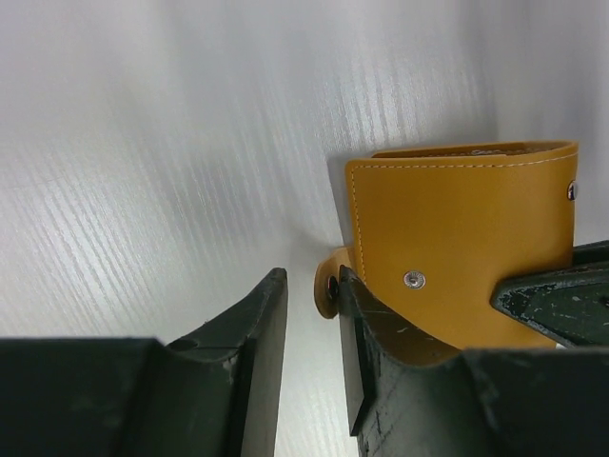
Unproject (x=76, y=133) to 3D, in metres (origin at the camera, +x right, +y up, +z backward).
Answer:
(-0.088, 0.036, -0.140)

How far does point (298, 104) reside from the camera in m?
0.149

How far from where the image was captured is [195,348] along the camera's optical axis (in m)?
0.071

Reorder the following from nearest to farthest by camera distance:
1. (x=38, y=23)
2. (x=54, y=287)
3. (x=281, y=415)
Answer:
(x=38, y=23), (x=54, y=287), (x=281, y=415)

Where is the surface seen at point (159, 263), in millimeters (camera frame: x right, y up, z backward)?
(-64, -15, -158)

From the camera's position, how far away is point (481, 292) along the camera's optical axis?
0.482 feet

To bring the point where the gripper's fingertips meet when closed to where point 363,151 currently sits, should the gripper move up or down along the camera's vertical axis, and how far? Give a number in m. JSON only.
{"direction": "up", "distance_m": 0.052}

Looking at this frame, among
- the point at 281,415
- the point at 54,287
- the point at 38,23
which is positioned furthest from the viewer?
the point at 281,415

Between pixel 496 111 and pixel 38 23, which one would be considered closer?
pixel 38 23

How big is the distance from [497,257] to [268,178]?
94mm

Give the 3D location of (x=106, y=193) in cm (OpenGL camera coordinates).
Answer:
(-8.1, 1.4, -14.7)

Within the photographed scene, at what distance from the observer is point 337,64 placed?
14.7cm

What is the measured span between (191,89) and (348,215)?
0.082m

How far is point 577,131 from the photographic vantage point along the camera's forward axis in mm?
171

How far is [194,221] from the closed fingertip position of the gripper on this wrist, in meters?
0.054

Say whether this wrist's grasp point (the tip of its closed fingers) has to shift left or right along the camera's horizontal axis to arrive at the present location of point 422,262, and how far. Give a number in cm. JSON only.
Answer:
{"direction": "right", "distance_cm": 4.5}

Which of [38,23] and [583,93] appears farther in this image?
[583,93]

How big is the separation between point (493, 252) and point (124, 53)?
0.154 metres

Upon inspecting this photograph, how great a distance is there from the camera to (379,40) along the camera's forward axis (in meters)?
0.147

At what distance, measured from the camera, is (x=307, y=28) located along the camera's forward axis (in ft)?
0.466

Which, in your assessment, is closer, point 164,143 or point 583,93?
point 164,143

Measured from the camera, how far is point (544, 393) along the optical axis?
31 millimetres

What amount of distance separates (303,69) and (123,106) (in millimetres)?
70

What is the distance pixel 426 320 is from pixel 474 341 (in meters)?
0.021

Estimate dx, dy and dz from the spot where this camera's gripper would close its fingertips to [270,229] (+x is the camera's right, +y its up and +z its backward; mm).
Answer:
(-18, 19, -12)

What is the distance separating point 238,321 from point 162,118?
92 millimetres

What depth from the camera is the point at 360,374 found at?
0.259 ft
